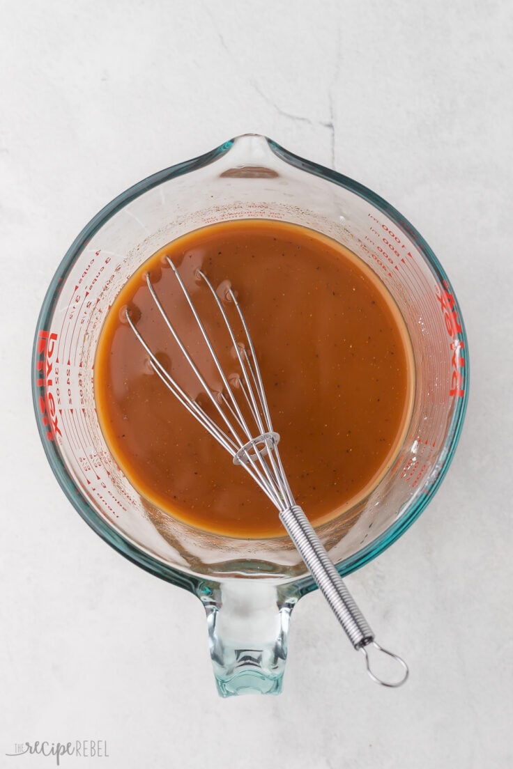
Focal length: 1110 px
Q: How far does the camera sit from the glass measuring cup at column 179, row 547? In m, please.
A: The camera is 0.456 m from the glass measuring cup at column 179, row 547.
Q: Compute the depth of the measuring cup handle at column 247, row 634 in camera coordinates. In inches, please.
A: 16.1 in.
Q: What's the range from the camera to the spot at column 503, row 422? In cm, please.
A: I'd estimate 49.8 cm.
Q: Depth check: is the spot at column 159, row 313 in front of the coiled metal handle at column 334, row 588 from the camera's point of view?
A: No.
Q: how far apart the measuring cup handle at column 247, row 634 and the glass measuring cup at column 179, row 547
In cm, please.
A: Somewhere around 6.0 cm.
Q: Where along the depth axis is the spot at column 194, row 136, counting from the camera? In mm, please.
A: Maybe 500 mm.
